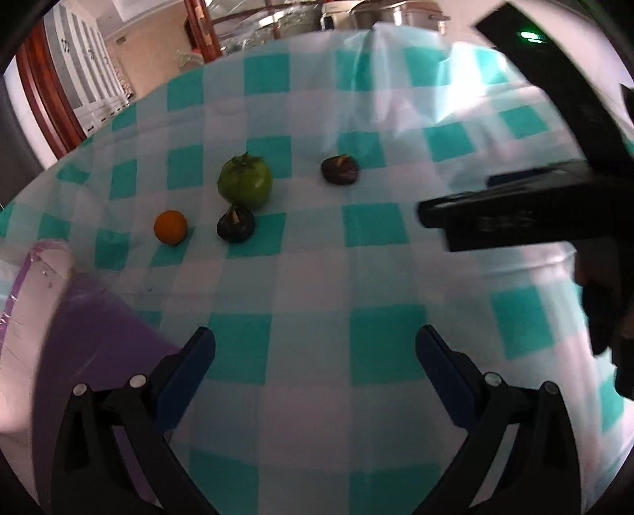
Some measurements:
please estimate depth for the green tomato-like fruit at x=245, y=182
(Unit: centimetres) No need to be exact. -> approx. 22 centimetres
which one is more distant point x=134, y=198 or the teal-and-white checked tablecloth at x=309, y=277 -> point x=134, y=198
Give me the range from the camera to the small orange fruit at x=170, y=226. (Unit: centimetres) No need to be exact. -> approx. 23 centimetres
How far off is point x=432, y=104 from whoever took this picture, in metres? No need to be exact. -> approx. 0.23 metres
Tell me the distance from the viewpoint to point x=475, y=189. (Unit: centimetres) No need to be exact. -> approx. 21 centimetres
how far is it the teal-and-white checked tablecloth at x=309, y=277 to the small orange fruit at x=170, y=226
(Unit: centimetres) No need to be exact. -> approx. 17 centimetres
